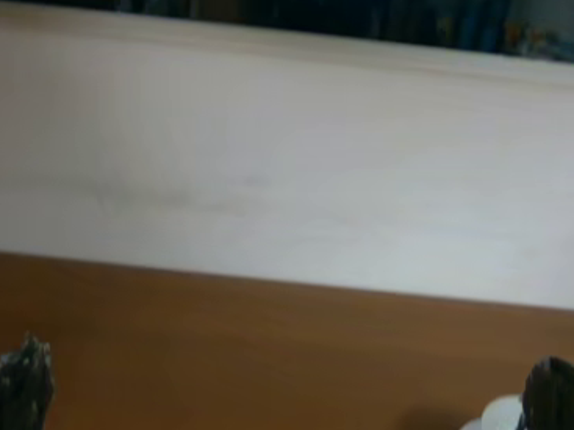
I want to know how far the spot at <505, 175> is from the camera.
0.76 m

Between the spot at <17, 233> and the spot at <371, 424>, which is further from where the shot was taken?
the spot at <17, 233>

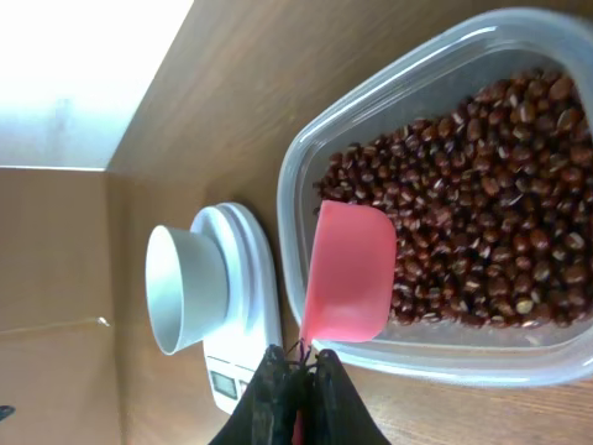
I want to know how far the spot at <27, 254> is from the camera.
1.02 m

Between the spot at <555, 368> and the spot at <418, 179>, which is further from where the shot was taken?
the spot at <418, 179>

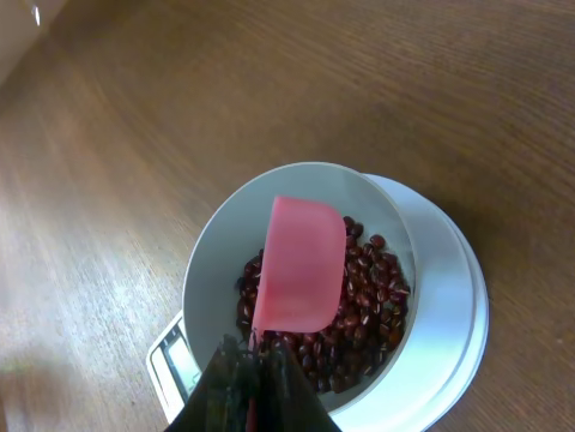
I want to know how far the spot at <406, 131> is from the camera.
0.28 m

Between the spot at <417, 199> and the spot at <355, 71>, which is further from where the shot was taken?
the spot at <355, 71>

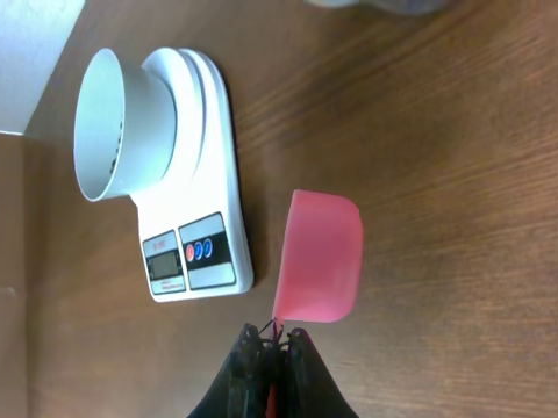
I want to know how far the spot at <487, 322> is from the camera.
0.17 m

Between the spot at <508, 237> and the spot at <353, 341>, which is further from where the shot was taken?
the spot at <353, 341>

